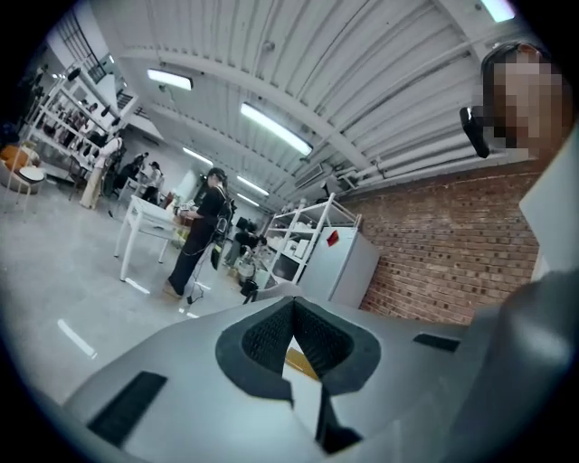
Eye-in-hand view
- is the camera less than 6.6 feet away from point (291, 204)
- No.
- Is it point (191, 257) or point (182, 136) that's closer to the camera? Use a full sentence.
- Between point (191, 257) and point (182, 136), the lens is nearest to point (191, 257).
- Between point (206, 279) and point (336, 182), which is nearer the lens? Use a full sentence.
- In this photo, of point (336, 182) and point (206, 279), the one closer to the camera is point (206, 279).
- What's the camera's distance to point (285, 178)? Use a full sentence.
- The distance between the lens and point (285, 178) is 12.7 feet.
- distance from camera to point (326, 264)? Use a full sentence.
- Point (326, 264) appears at a camera distance of 4.5 feet.
